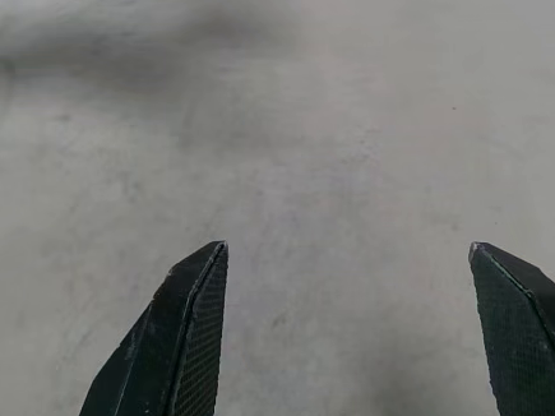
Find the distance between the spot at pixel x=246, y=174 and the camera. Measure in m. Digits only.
0.200

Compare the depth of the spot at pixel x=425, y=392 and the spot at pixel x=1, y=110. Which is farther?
spot at pixel x=1, y=110

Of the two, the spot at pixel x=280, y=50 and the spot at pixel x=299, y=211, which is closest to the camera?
spot at pixel x=299, y=211

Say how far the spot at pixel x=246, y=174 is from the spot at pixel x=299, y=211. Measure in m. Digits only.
0.029

